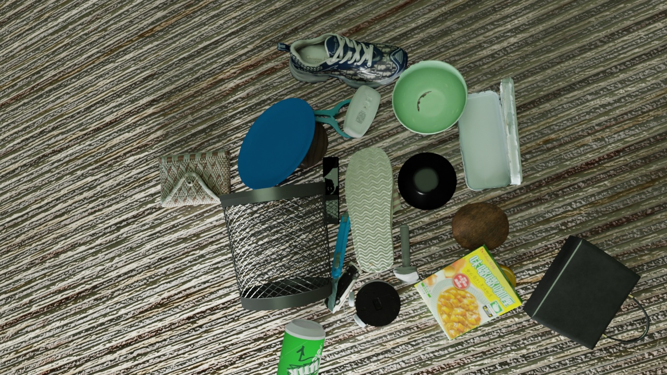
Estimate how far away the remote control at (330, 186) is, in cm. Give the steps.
Edge pixels: (330, 157), (331, 224)
Physical size across the view: about 15.0 cm
Size in the image = sqrt((331 - 330)^2 + (224 - 157)^2) = 67 px
Focal length: about 480 px
Depth = focal length * physical size / size in the image = 480 * 15.0 / 67 = 107.5 cm
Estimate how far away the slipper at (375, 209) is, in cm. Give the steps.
Edge pixels: (364, 148), (385, 270)
Physical size across the view: about 26.5 cm
Size in the image = sqrt((385 - 364)^2 + (270 - 148)^2) = 124 px
Depth = focal length * physical size / size in the image = 480 * 26.5 / 124 = 102.6 cm
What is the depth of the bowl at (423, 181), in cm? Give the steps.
Edge pixels: (397, 181), (457, 181)
Physical size across the view: about 12.4 cm
Size in the image = 457 - 397 = 60 px
Depth = focal length * physical size / size in the image = 480 * 12.4 / 60 = 99.2 cm
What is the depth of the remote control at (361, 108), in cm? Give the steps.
Edge pixels: (371, 87), (350, 136)
Physical size across the view: about 11.5 cm
Size in the image = sqrt((371 - 350)^2 + (136 - 87)^2) = 53 px
Depth = focal length * physical size / size in the image = 480 * 11.5 / 53 = 104.2 cm
